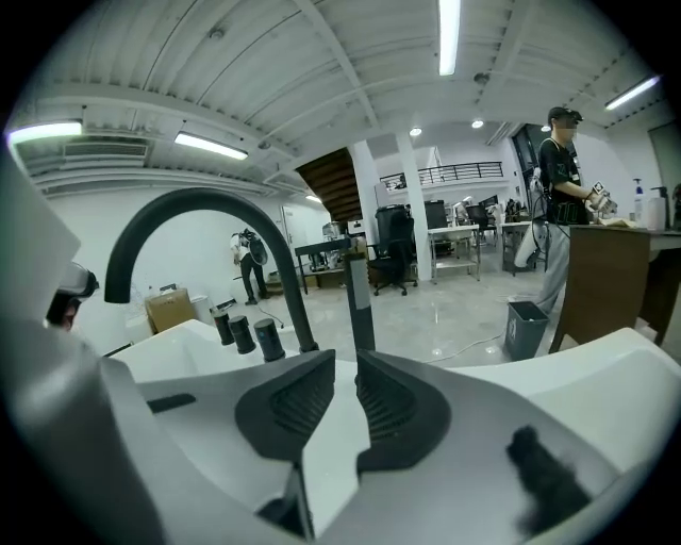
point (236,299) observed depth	3.07 m.
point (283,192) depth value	4.85 m.
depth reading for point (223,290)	2.99 m.
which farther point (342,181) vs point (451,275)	Point (342,181).
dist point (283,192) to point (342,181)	2.27 m.
